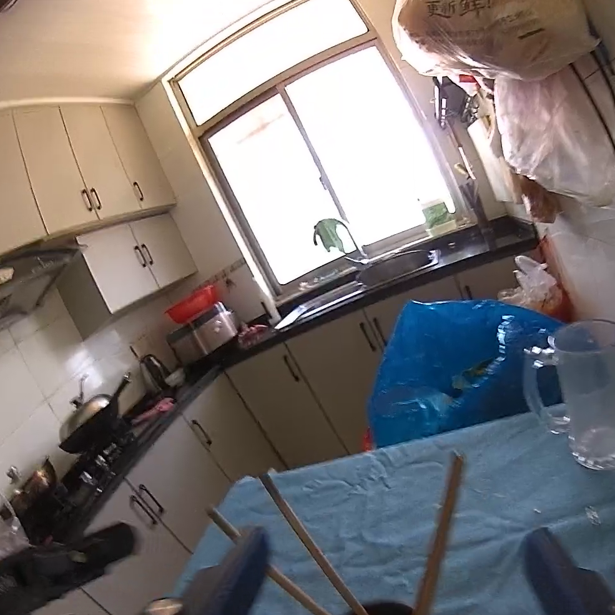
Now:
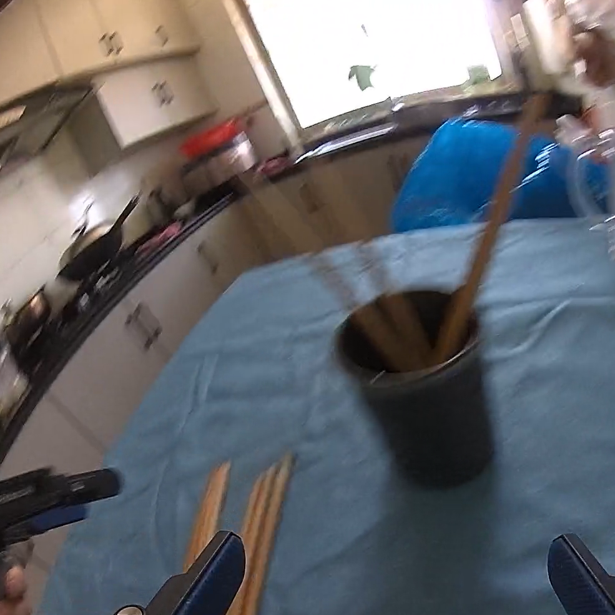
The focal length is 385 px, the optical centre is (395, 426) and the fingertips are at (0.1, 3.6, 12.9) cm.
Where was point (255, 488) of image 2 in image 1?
out of view
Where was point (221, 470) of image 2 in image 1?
out of view
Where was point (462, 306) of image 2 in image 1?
out of view
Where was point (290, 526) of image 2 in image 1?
out of view
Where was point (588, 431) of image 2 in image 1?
out of view
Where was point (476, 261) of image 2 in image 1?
[426, 577]
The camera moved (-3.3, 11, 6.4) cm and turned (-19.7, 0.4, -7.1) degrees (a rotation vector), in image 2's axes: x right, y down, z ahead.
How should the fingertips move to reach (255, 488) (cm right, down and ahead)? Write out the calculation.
Match in image 1: out of view, so can't triangulate
Depth ≈ 28.5 cm
Right of the camera ≈ -10.9 cm
Down from the camera ≈ 4.9 cm
From the fingertips = (right, down, depth) - fingertips = (-10.9, 4.9, 28.5) - (0.1, 3.6, 12.9) = (-11.0, 1.3, 15.6) cm
Between the fingers? no
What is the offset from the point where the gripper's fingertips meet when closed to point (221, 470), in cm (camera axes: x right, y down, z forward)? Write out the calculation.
Match in image 1: out of view, so can't triangulate
Depth ≈ 31.0 cm
Right of the camera ≈ -15.1 cm
Down from the camera ≈ 3.8 cm
From the fingertips = (right, down, depth) - fingertips = (-15.1, 3.8, 31.0) - (0.1, 3.6, 12.9) = (-15.2, 0.2, 18.1) cm
Between the fingers? no
